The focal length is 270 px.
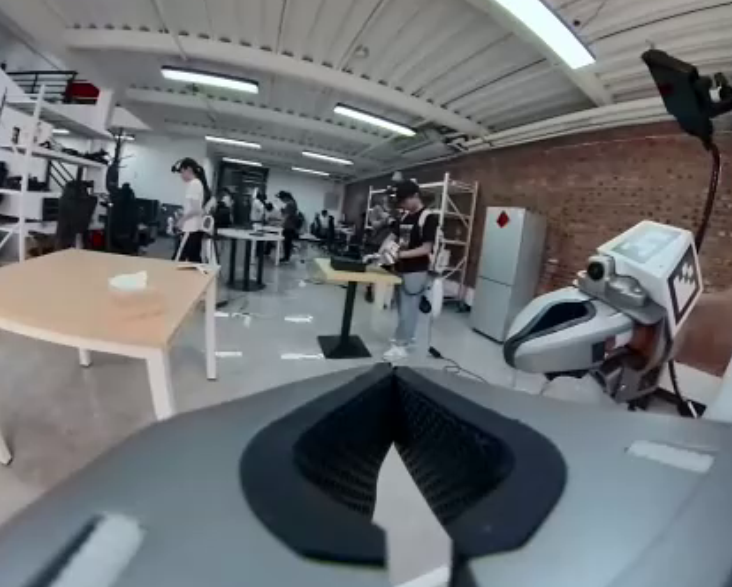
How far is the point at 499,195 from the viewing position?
322.6 cm

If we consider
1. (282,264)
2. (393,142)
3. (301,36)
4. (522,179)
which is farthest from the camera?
(282,264)

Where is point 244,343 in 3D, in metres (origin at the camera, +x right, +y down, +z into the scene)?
(-0.987, 0.433, 2.143)

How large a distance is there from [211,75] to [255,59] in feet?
1.789

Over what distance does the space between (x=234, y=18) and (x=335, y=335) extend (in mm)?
3187

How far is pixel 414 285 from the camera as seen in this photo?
194.0 cm

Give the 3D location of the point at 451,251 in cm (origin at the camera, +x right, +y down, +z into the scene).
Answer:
(137.0, -64.1, 408.0)

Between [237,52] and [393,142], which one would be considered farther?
[393,142]

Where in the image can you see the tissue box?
[128,282]

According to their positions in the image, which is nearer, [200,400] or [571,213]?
[200,400]

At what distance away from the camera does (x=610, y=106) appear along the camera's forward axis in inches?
58.97

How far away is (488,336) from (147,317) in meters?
3.017

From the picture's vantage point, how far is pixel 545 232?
261.5cm

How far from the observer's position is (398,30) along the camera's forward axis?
159.5cm

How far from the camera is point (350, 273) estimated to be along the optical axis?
203.6 cm

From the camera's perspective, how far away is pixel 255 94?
10.587 ft

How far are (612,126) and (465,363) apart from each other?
282.5 cm

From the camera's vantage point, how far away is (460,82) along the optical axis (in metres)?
2.241
